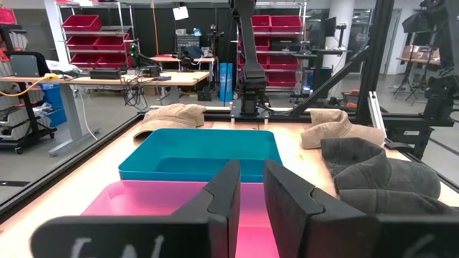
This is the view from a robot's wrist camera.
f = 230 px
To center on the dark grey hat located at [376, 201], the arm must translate right.
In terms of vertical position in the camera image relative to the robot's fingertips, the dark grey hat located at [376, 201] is further down.
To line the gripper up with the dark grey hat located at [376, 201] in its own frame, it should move 19 centimetres right and 15 centimetres down.
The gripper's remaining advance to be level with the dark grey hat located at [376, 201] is 17 centimetres.
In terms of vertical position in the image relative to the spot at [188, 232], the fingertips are further up.
